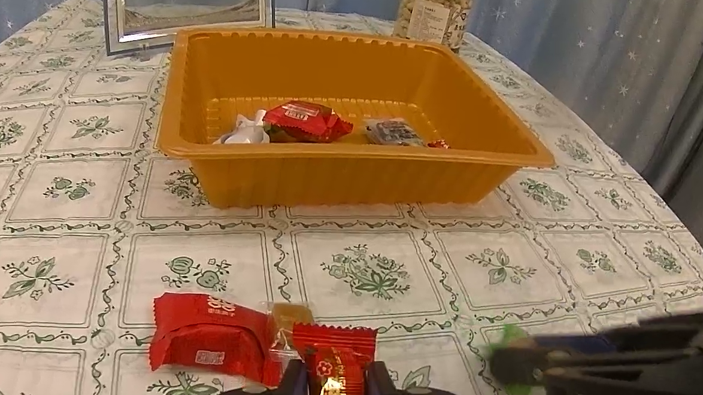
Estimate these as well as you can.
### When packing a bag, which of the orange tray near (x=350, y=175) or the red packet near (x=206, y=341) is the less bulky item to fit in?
The red packet.

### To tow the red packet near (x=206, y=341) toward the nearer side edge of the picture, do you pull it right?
No.

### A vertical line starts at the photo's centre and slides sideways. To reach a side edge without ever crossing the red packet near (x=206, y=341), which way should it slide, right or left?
Right.

